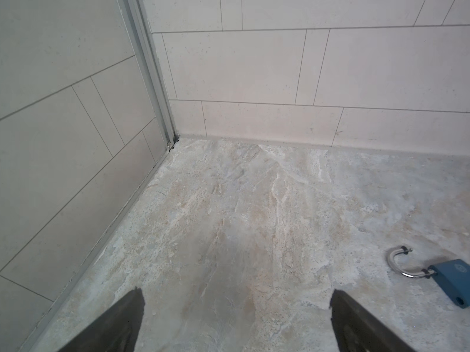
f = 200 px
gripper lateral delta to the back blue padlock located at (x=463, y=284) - right 26 centimeters
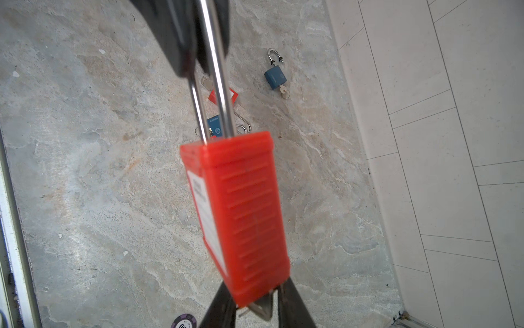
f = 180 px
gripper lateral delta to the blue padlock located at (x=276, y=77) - right 6 centimeters
